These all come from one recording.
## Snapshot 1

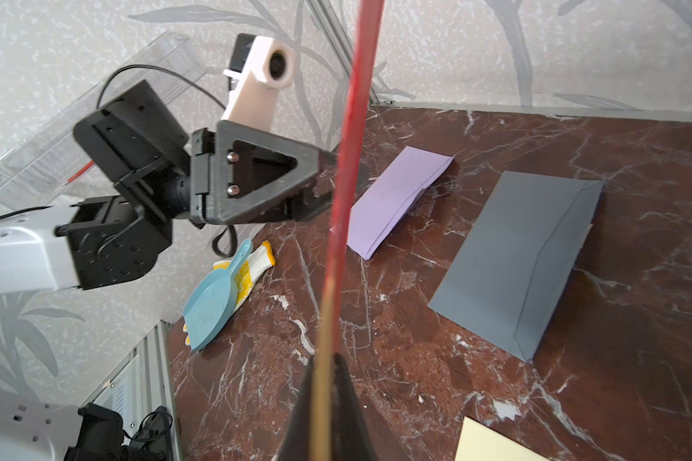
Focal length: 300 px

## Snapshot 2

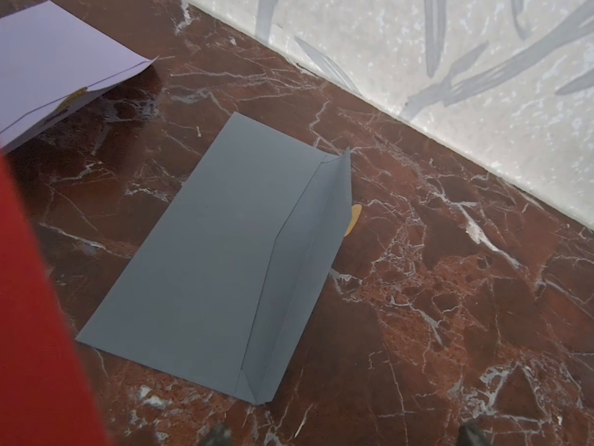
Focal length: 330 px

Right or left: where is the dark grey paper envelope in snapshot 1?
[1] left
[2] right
2
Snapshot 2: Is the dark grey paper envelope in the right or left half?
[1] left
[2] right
1
